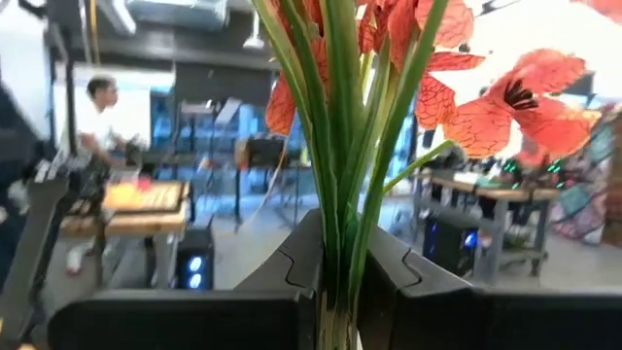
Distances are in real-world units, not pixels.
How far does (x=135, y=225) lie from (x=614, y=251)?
15.543 feet

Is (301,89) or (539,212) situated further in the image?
(539,212)

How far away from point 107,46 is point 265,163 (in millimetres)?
2459

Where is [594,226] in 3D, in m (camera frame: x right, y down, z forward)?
(3.334, 0.632, 3.648)

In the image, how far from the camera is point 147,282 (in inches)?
87.03

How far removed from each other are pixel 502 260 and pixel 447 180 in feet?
2.825

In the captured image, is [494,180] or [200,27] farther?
[200,27]

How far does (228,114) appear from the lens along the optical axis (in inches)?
171.58

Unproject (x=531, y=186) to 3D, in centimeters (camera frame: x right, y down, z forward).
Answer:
(196.3, 12.5, 276.4)

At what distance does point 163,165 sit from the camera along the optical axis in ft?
8.775

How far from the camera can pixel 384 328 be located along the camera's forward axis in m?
0.069

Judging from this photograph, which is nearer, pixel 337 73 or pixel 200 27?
pixel 337 73

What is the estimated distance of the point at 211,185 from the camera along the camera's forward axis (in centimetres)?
420.9

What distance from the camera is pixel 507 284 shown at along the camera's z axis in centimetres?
265.5

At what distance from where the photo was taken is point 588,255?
338.9cm

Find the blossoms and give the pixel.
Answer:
[485,108]

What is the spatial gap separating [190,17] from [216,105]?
1.118 metres

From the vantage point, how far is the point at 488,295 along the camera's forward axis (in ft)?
0.124
